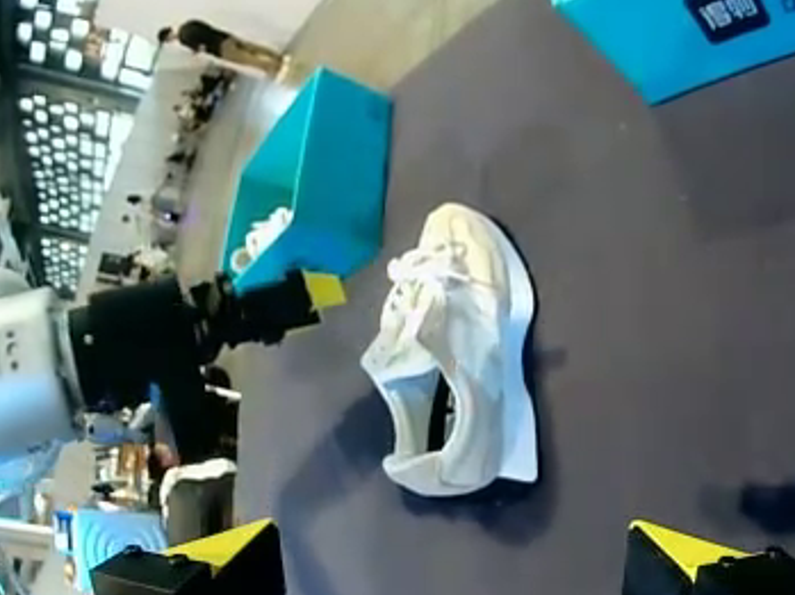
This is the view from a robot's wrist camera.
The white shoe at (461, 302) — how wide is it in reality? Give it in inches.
5.2 inches
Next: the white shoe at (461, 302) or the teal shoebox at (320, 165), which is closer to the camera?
The white shoe
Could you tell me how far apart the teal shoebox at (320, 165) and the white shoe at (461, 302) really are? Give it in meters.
0.354 meters
